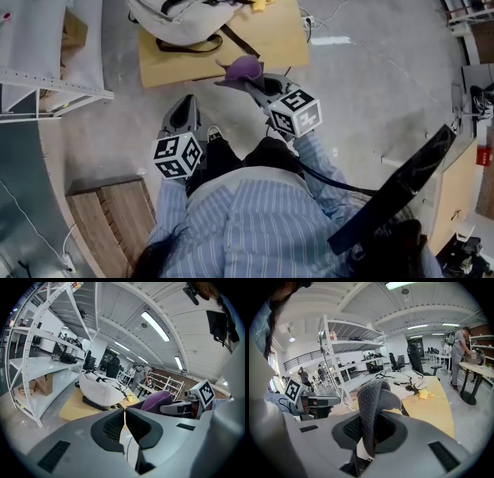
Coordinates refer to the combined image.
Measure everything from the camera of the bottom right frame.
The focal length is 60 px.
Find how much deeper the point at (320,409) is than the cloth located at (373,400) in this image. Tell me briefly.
About 8 centimetres further away.
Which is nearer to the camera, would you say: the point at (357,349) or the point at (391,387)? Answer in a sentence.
The point at (391,387) is closer.
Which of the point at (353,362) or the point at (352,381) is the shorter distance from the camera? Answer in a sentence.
That would be the point at (352,381).
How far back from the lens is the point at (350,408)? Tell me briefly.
Looks like 130 centimetres.
